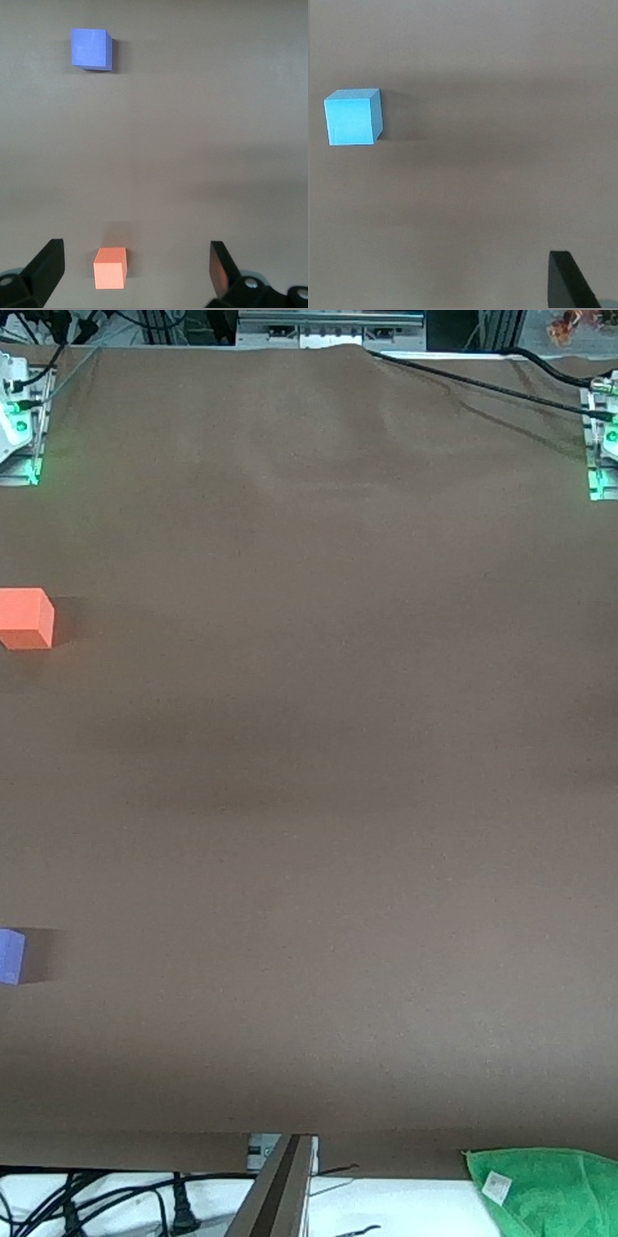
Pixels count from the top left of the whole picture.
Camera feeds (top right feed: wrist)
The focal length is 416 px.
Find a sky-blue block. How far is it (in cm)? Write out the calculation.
Position in the image: (353, 118)
Endpoints: (326, 119), (382, 116)
Apparent size = √((382 - 326)² + (119 - 116)²) = 56 px
Real size ≈ 7.6 cm
Distance = focal length × real size / apparent size = 416 × 7.6 / 56 = 56.5 cm
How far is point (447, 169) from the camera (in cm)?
61.1
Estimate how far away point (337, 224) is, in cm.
64.1
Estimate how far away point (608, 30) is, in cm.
55.0
